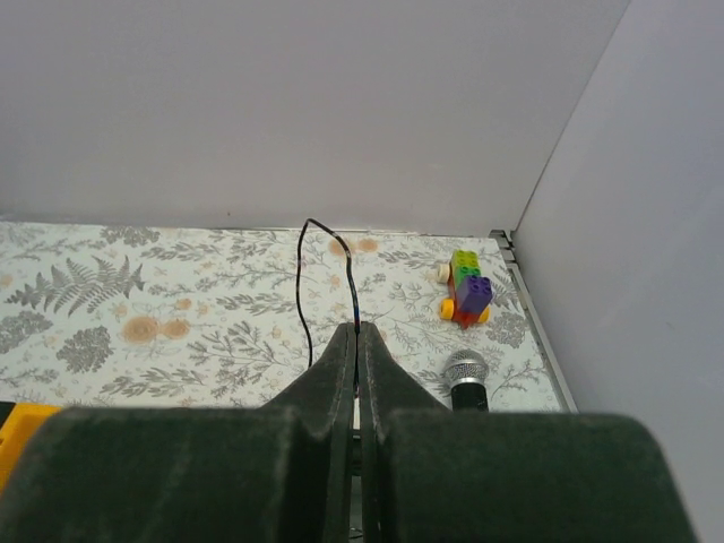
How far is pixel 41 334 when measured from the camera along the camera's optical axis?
1.680ft

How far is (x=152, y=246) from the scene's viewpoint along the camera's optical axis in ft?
2.04

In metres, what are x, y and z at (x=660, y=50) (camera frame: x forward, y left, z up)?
(0.446, -0.302, 0.229)

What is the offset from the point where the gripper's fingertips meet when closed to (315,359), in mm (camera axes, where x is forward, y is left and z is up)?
(386, 56, -80)

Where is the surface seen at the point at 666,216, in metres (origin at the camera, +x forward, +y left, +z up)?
(0.437, -0.302, 0.059)

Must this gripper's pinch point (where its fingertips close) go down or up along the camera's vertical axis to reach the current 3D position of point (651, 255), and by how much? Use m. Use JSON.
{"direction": "up", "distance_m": 0.041}

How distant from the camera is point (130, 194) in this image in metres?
0.62

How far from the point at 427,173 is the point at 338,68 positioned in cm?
19.9

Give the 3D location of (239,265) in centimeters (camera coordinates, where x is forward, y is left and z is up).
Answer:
(61.9, 17.1, 1.6)

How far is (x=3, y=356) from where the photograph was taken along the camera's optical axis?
0.49m

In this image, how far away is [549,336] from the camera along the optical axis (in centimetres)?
64.2

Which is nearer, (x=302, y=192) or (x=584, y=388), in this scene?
(x=584, y=388)

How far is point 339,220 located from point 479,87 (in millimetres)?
274

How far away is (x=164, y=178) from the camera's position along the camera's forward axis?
0.61 metres

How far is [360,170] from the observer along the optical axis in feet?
2.08

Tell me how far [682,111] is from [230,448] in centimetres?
52.8

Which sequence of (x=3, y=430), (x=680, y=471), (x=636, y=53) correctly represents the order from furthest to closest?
(x=636, y=53)
(x=680, y=471)
(x=3, y=430)

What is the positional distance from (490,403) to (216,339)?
13.22 inches

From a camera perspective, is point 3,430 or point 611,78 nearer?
point 3,430

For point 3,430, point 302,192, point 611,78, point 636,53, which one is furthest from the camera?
point 302,192

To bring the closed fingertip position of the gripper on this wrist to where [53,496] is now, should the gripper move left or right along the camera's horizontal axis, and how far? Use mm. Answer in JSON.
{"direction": "left", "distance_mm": 20}

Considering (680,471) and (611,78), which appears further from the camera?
(611,78)

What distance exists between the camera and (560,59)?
1.754 feet

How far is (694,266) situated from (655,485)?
0.47 metres

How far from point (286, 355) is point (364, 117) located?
1.044 ft

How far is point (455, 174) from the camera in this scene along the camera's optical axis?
2.149 ft

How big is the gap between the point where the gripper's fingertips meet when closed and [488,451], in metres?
0.12
